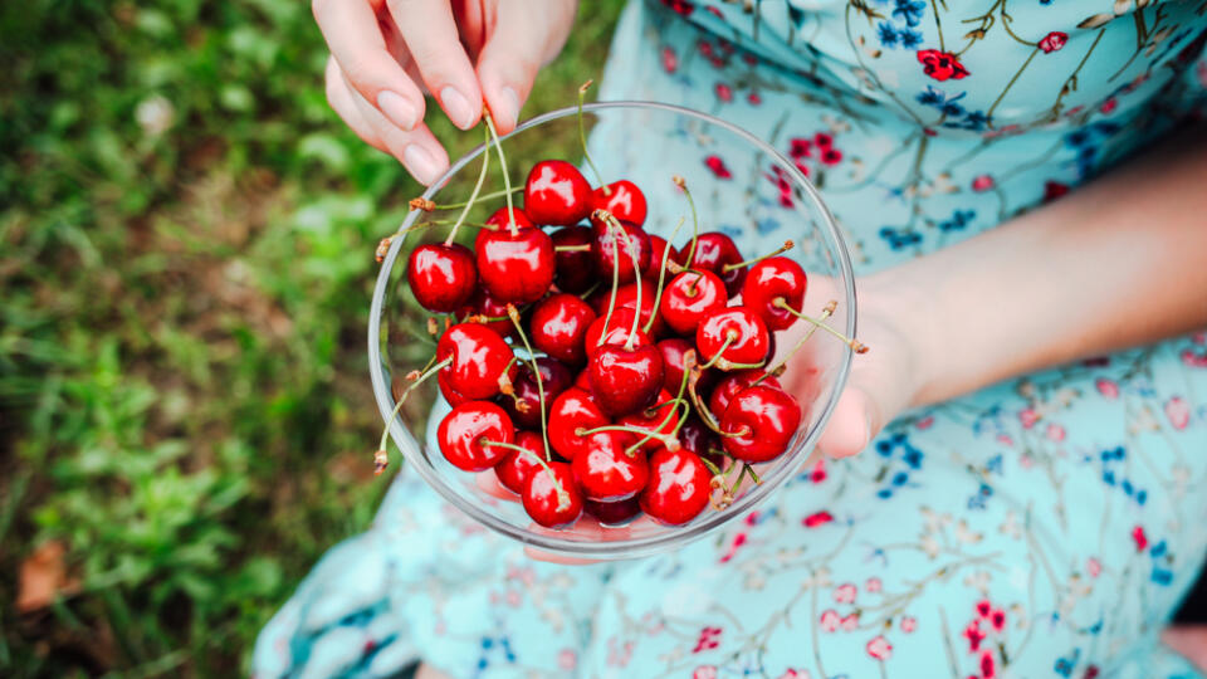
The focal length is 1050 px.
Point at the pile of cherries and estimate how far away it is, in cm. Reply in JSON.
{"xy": [605, 356], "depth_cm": 31.7}
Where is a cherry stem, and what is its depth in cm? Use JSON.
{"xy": [534, 371], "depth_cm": 34.3}
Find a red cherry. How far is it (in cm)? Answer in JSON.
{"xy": [760, 424], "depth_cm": 32.2}
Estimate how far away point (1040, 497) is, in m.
0.396
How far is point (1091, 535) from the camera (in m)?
0.392
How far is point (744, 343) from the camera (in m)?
0.323
